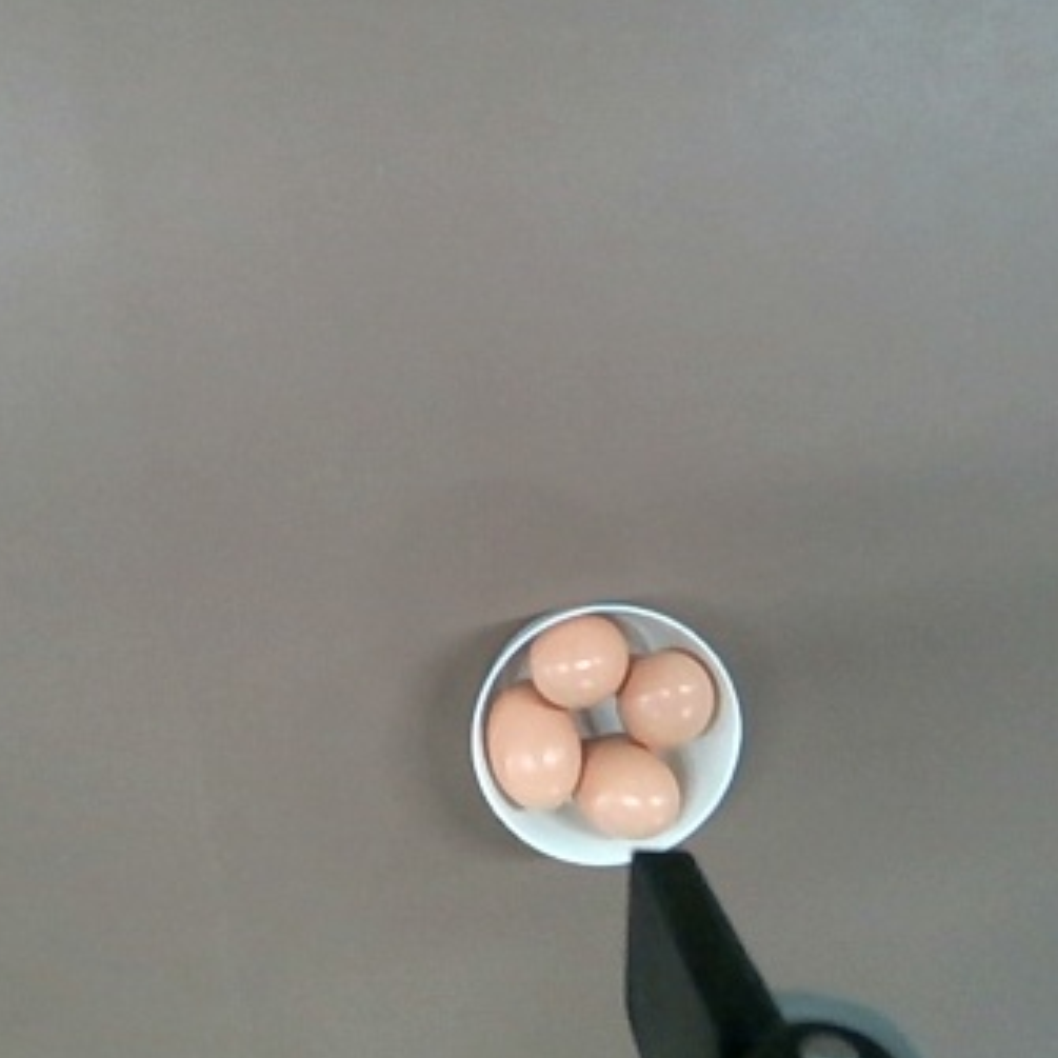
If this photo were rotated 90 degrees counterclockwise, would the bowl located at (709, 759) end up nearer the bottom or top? Top
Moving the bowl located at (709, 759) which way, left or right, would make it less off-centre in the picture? Left
